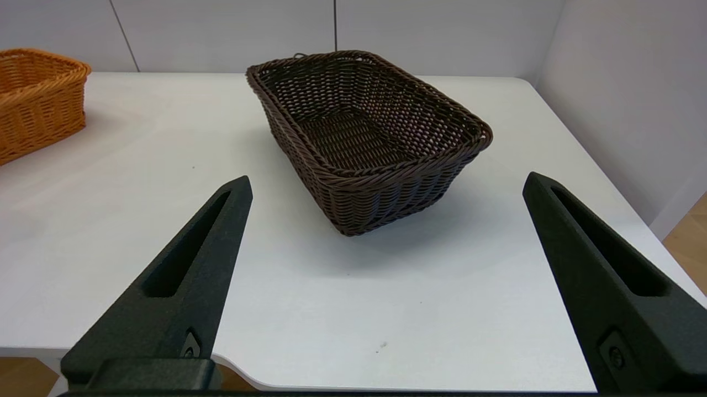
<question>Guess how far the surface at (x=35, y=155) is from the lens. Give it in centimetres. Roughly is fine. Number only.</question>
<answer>53</answer>
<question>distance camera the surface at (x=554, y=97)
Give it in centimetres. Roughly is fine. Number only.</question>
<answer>65</answer>
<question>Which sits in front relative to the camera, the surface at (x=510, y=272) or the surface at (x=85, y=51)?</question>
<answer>surface at (x=510, y=272)</answer>
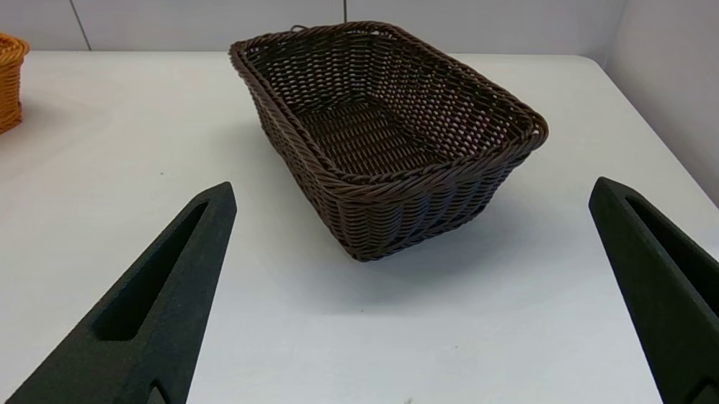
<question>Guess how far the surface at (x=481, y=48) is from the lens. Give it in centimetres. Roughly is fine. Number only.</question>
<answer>74</answer>
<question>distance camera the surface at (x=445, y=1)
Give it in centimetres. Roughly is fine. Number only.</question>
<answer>70</answer>
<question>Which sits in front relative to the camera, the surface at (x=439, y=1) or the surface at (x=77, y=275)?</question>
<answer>surface at (x=77, y=275)</answer>
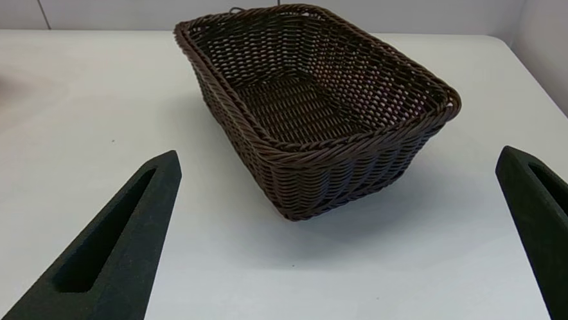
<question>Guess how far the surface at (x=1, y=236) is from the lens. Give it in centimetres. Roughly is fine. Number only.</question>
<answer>37</answer>
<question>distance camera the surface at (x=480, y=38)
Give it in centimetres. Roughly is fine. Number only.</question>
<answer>76</answer>
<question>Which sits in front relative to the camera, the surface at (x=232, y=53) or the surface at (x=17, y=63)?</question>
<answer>surface at (x=232, y=53)</answer>
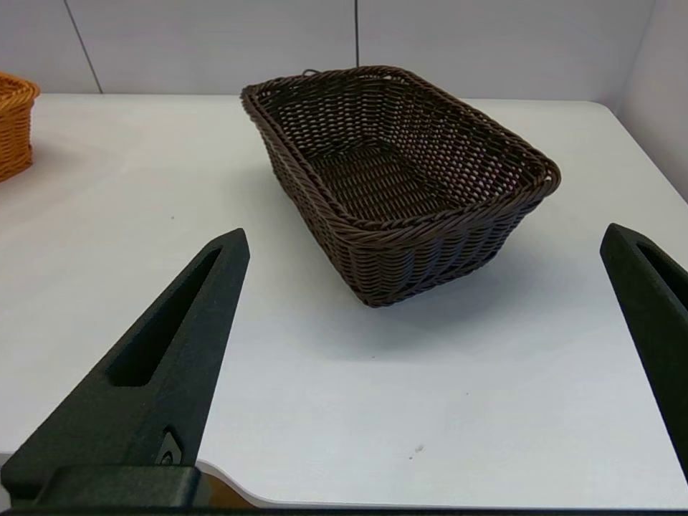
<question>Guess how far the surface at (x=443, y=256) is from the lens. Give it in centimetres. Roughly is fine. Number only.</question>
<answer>37</answer>
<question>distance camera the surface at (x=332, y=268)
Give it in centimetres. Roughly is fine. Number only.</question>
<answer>44</answer>
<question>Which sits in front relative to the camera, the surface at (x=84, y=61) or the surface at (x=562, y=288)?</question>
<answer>surface at (x=562, y=288)</answer>
